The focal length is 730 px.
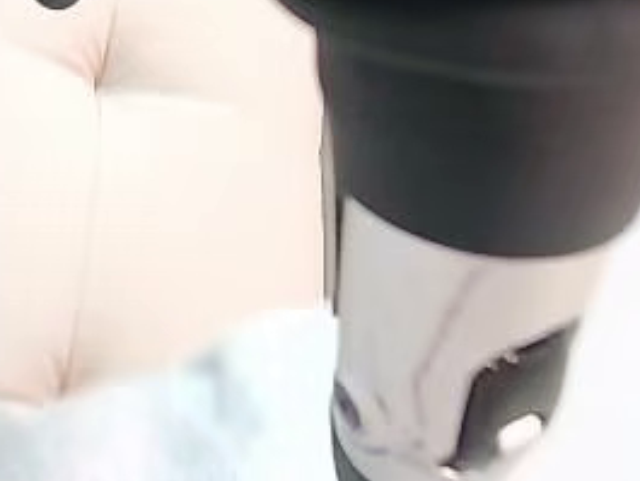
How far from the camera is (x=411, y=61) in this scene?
61mm

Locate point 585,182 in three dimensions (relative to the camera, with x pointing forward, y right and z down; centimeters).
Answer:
(6.6, 2.1, -0.5)

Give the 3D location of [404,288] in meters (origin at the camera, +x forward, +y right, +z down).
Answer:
(0.078, 0.008, 0.004)

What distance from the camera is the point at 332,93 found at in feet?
0.236

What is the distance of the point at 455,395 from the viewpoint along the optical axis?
0.089m

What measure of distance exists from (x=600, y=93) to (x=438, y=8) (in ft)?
0.046

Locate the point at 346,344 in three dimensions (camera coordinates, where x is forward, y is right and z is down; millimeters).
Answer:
(93, 3, 12)

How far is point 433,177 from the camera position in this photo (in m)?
0.068

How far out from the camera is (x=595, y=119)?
0.062 meters

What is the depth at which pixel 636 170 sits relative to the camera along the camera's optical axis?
6.7cm

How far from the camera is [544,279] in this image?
7.3 cm

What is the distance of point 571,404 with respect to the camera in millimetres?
767

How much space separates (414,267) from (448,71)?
22 mm

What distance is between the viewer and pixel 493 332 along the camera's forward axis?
0.257 feet
